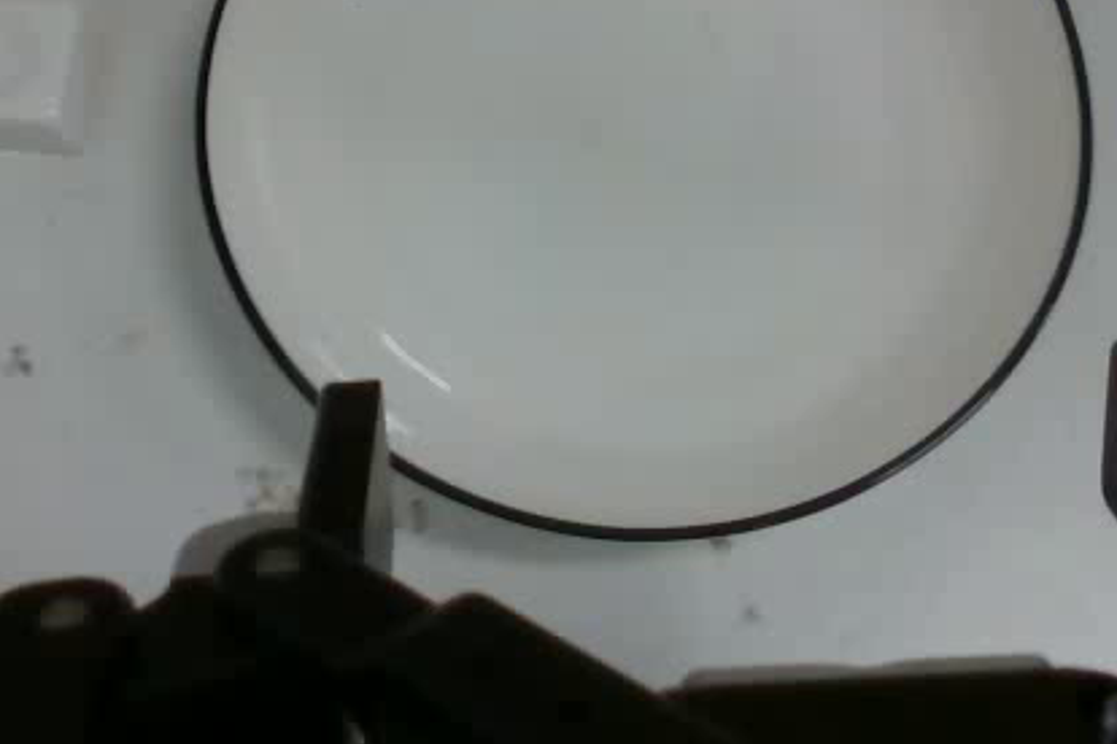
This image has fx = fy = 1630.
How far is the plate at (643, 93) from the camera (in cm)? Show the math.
True size ≈ 18.8 cm
Edge pixels: (198, 129), (1088, 129)
Size in the image = 1088 − 198 = 890 px
Distance from the camera = focal length × true size ÷ size in the image = 1630 × 18.8 ÷ 890 = 34.4 cm
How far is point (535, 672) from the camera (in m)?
0.109
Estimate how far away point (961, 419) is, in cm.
32.8
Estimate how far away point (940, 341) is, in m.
0.343
